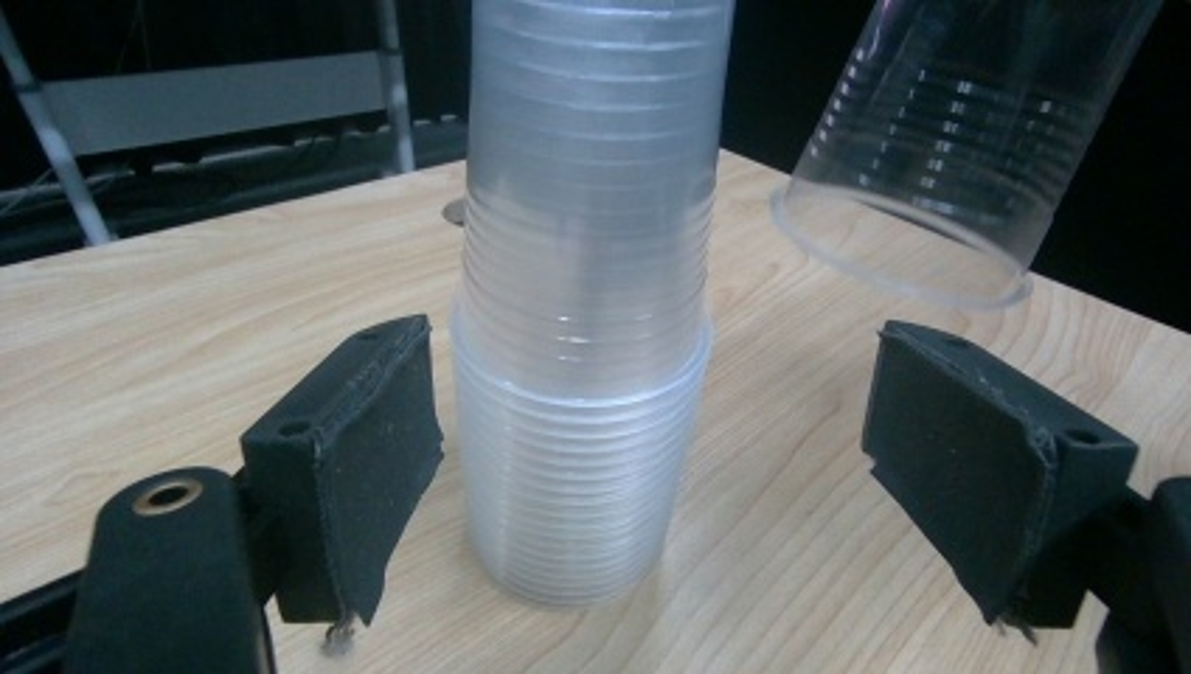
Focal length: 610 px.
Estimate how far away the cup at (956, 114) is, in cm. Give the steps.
Real size: about 5.6 cm
Edges: (847, 64), (1074, 169)
Size in the image = sqrt((1074 - 847)^2 + (169 - 64)^2) = 250 px
Distance = focal length * real size / size in the image = 610 * 5.6 / 250 = 13.7 cm
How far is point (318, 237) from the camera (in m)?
0.374
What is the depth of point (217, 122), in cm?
141.4
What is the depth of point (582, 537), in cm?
17.0
